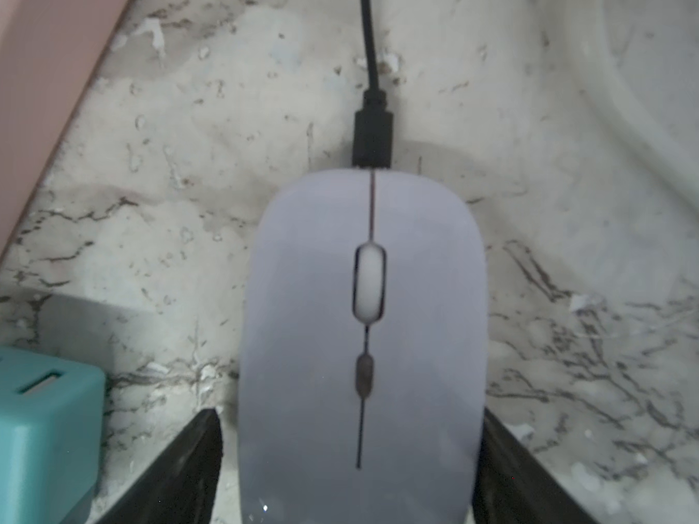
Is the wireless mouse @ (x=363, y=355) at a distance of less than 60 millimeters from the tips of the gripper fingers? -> Yes.
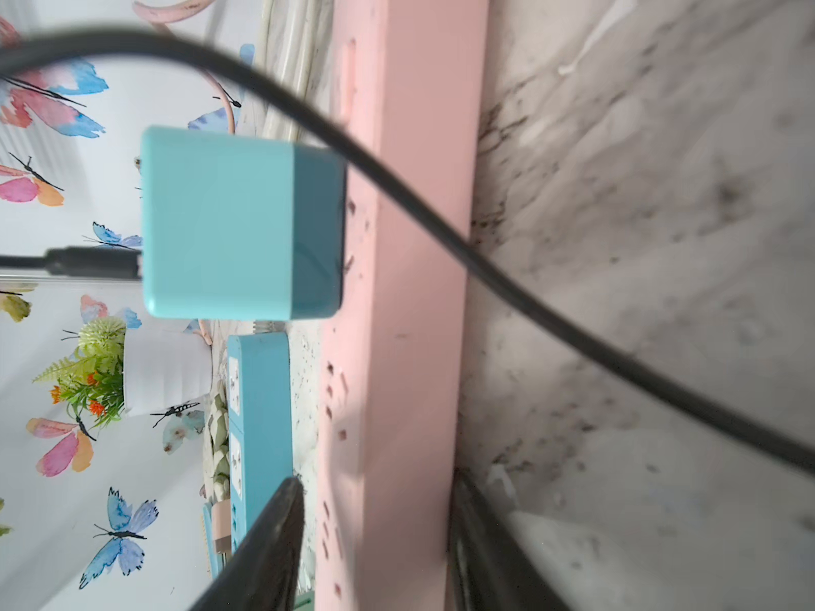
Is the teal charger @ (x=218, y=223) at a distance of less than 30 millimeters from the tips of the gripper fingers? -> No.
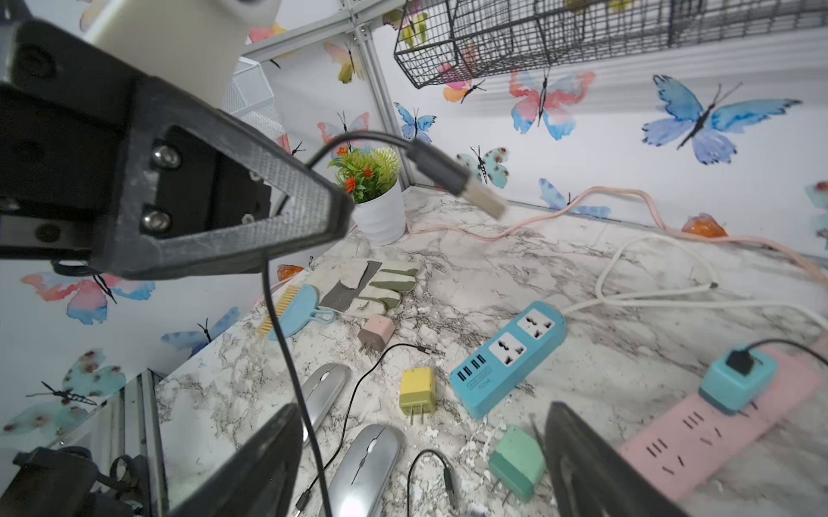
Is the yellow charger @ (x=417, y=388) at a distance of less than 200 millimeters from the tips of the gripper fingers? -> No.
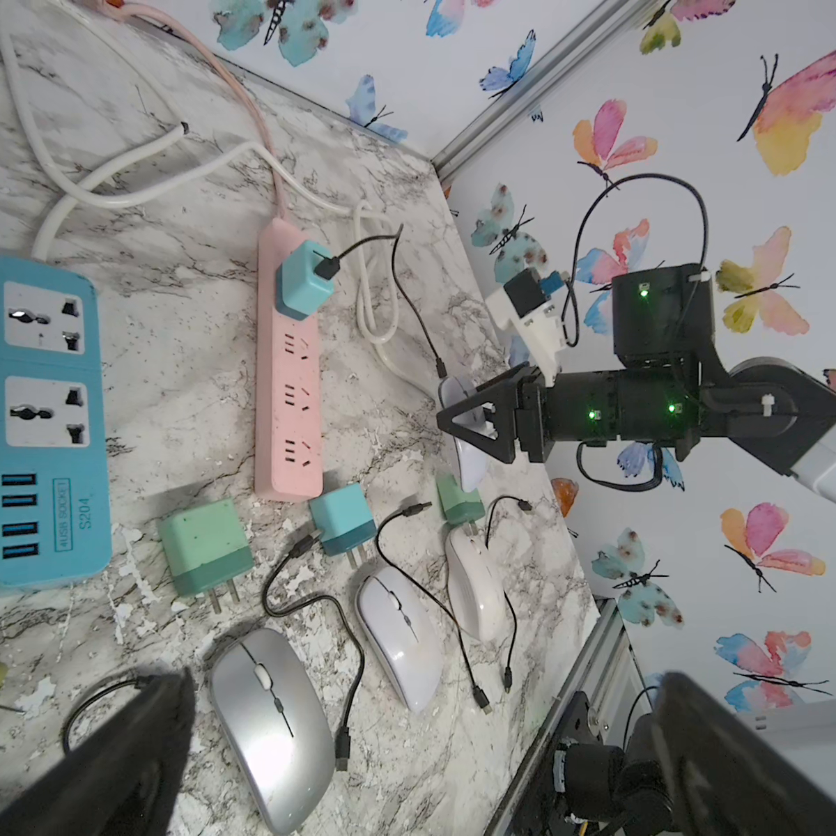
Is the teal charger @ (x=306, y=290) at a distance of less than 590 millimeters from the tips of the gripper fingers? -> Yes.
